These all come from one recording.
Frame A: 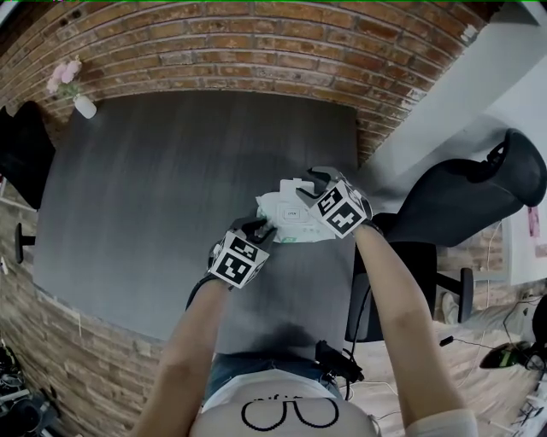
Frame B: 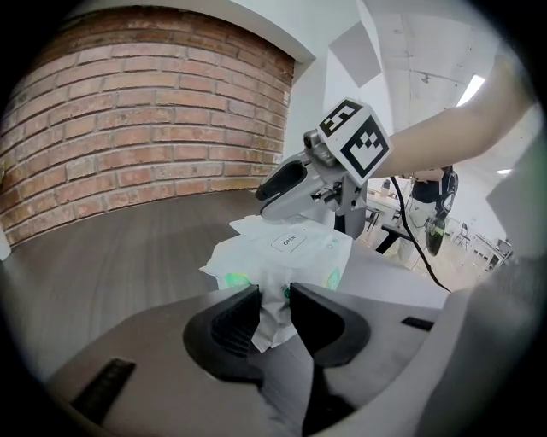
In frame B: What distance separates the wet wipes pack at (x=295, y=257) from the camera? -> roughly 13.0 cm
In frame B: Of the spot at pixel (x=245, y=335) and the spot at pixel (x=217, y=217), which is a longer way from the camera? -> the spot at pixel (x=217, y=217)
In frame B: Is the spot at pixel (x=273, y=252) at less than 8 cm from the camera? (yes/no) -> no
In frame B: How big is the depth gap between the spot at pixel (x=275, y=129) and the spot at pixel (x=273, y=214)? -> roughly 36.2 cm
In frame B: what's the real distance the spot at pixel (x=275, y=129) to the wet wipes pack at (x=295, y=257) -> roughly 61.8 cm
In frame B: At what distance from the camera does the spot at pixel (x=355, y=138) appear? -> roughly 10.8 cm
